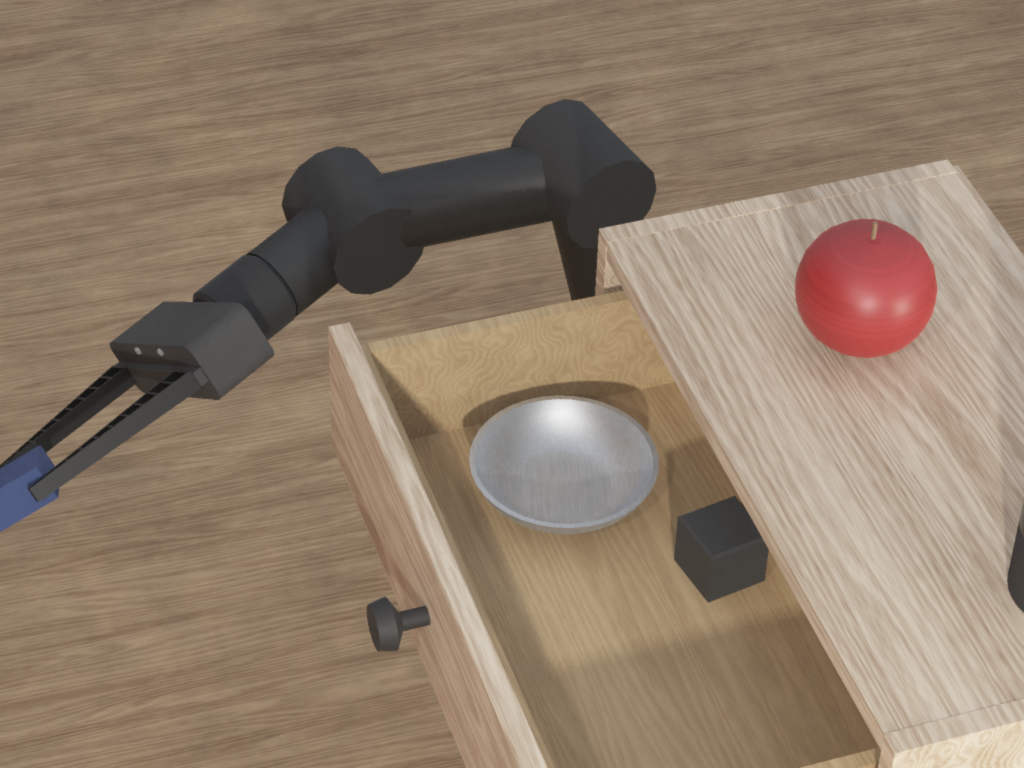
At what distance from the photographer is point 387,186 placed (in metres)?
1.693

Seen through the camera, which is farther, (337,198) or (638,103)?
(638,103)

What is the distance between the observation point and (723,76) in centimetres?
249.4

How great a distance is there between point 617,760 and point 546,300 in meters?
0.940

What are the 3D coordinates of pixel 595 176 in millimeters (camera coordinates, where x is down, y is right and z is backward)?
(-125, 50, -1654)

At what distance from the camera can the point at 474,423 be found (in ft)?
5.012

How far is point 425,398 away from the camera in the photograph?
1502 millimetres

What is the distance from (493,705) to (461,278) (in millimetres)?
1039

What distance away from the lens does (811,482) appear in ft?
4.458

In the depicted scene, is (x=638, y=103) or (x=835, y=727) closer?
(x=835, y=727)

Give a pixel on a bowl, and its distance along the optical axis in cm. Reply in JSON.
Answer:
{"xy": [563, 464], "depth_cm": 150.1}

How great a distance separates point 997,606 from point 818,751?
12.5cm

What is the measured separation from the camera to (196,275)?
7.456ft

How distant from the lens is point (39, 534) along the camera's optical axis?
205.0cm

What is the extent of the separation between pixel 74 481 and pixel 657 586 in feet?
2.523

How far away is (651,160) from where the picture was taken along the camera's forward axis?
240.0cm

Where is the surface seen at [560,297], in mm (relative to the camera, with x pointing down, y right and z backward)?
(-71, 40, -2263)

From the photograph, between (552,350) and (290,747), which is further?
(290,747)
